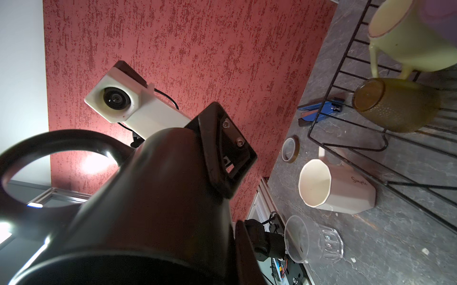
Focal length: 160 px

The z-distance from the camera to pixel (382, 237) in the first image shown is 27.1 centimeters.
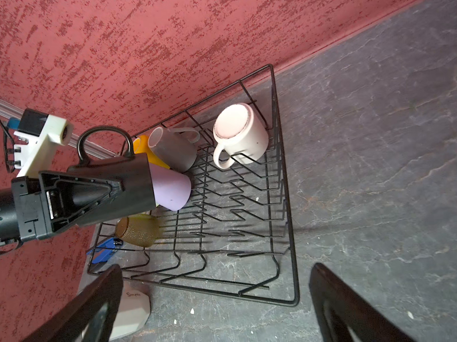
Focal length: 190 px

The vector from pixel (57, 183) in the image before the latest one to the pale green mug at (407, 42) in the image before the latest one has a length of 116.6 centimeters.
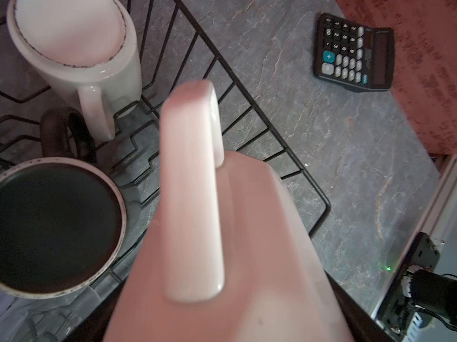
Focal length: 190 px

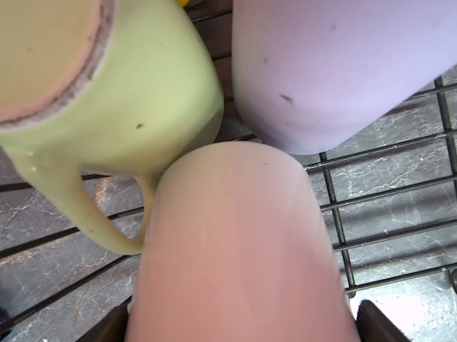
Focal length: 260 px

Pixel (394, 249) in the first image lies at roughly 25.3 centimeters from the camera.
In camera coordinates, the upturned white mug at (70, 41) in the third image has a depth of 13.9 centimeters.
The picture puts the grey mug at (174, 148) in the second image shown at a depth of 43.2 centimeters.
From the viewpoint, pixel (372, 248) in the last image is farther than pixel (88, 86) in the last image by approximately 11.4 centimeters.
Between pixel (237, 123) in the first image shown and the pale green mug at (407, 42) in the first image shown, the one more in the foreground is the pale green mug at (407, 42) in the first image shown.
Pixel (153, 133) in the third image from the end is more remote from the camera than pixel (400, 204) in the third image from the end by 16.0 centimeters.
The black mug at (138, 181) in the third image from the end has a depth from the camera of 24.1 centimeters.
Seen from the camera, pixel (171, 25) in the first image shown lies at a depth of 56.9 centimeters.
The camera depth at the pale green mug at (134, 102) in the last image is 7.9 centimeters.
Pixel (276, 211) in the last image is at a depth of 8.5 centimeters.
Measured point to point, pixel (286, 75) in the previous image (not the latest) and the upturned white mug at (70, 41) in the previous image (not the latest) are 29.7 centimeters apart.
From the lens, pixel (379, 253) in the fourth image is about 17.9 centimeters away.
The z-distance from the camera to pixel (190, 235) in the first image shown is 6.1 centimeters.
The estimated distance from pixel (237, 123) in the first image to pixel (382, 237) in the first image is 52.2 centimeters.
